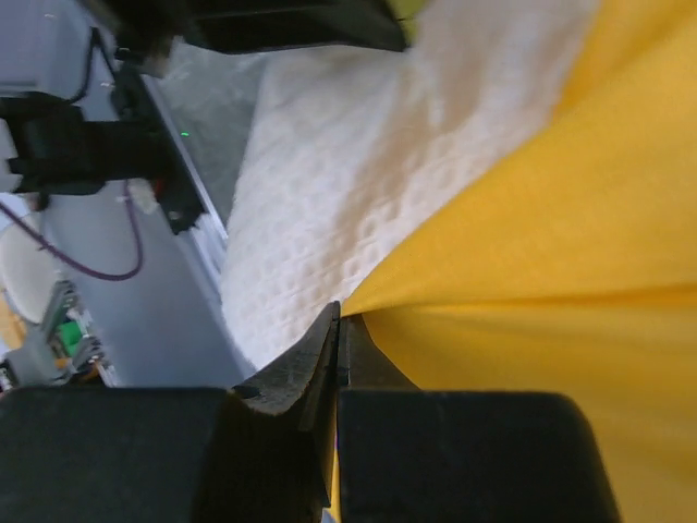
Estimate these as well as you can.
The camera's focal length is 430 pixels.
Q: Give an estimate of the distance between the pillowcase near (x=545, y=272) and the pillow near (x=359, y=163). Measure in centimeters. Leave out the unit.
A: 9.6
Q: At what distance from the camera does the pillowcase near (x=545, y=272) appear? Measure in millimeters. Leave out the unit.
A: 145
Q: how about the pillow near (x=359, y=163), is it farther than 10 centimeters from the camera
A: Yes
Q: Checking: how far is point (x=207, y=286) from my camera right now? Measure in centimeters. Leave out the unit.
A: 49.7
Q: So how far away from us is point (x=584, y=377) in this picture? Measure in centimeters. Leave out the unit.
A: 15.2
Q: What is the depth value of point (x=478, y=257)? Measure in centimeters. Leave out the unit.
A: 15.0
